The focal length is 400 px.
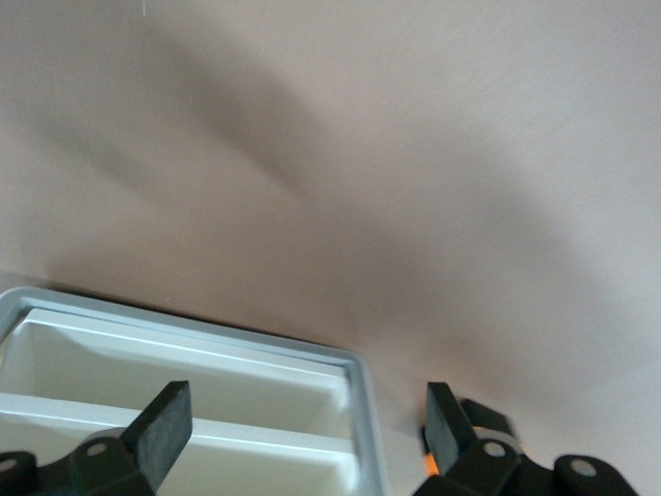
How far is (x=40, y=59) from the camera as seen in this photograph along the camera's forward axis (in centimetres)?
21.0

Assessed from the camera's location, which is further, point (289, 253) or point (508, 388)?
point (508, 388)

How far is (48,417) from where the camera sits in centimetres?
23.4

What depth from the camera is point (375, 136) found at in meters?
0.24

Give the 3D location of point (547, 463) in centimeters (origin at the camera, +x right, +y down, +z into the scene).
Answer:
(27.1, 26.7, 50.1)

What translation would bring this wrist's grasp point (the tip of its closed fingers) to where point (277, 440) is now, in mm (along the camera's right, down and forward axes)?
(-29, 68, 112)

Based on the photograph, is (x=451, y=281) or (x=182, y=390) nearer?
(x=182, y=390)

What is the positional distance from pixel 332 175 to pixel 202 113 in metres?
0.08

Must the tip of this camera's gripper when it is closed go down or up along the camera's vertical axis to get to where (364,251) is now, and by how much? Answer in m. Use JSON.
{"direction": "up", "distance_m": 0.063}

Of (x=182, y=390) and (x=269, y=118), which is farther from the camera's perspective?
(x=269, y=118)

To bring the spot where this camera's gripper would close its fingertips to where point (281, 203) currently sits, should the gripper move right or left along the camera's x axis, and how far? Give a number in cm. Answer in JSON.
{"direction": "left", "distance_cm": 2.4}

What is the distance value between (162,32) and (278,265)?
0.528 feet

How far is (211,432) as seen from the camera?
10.32 inches

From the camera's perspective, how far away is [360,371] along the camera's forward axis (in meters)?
0.34

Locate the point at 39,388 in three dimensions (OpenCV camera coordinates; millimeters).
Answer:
(-233, 108, 315)

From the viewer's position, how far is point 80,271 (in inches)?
11.59

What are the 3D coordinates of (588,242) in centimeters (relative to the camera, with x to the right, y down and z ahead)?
(18.8, -0.7, 29.3)

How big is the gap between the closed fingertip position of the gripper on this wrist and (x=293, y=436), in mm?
139

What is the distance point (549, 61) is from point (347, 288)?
7.73 inches

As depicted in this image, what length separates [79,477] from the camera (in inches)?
3.72

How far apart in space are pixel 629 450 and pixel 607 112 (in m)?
0.45

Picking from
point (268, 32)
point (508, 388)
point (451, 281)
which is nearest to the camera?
point (268, 32)

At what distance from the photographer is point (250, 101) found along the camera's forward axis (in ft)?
0.74

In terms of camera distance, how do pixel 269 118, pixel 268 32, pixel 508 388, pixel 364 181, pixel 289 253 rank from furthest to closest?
pixel 508 388 → pixel 289 253 → pixel 364 181 → pixel 269 118 → pixel 268 32

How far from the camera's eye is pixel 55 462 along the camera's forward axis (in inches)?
4.28

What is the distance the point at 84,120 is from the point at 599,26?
28.7 centimetres

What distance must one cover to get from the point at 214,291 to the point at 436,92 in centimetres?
21.2
